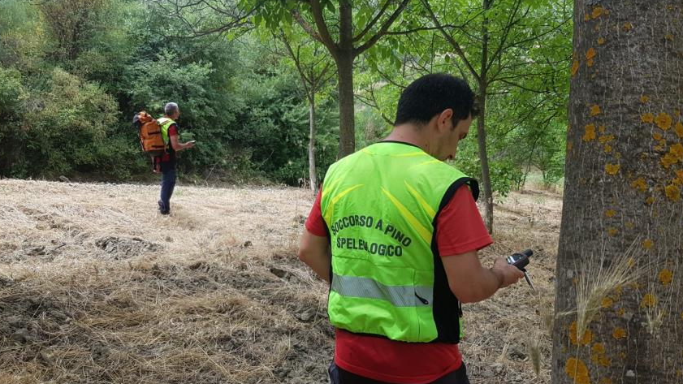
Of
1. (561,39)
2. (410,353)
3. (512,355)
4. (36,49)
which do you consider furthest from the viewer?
(36,49)

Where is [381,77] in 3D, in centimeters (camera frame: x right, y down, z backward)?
(79, -226, -965)

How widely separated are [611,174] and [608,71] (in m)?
0.33

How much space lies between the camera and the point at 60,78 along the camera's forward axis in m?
18.5

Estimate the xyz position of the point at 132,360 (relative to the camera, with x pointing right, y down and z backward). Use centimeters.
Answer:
(-134, 109, -315)

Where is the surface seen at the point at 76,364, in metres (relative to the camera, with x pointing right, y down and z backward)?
(-1.64, 1.06, -3.03)

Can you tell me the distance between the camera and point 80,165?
67.3 ft

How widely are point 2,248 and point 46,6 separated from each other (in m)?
18.6

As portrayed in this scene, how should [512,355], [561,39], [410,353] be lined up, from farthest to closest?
[561,39] > [512,355] > [410,353]

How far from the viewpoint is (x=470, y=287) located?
1428 millimetres

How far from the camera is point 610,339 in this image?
1560mm

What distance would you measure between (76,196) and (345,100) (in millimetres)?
5901

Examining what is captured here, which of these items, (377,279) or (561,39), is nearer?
(377,279)

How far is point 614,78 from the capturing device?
1549 mm

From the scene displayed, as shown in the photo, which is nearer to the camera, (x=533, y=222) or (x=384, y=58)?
(x=384, y=58)

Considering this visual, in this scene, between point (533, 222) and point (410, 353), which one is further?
point (533, 222)

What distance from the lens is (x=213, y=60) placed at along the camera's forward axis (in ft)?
77.1

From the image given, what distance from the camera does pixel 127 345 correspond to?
3335 mm

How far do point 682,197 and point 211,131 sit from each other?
76.7 ft

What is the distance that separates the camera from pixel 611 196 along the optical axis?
5.09 ft

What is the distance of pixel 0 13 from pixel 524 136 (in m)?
19.7

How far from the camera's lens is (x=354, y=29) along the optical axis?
7.21 m

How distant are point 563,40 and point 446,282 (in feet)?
20.2
